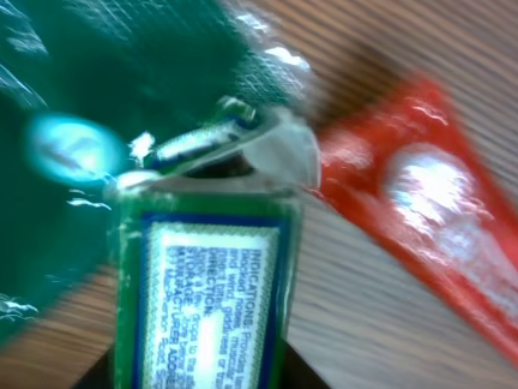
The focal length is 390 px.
Operator: What is the forward (approach-axis) distance from the jaw tips to the packet at (410, 186), in cm? No need to be exact.
Robot: ~2cm
Operator: Tell me the sideways distance I'd have to cover to line up with the packet at (410, 186). (Unit: cm) No need to be exact.
Robot: 5cm to the right
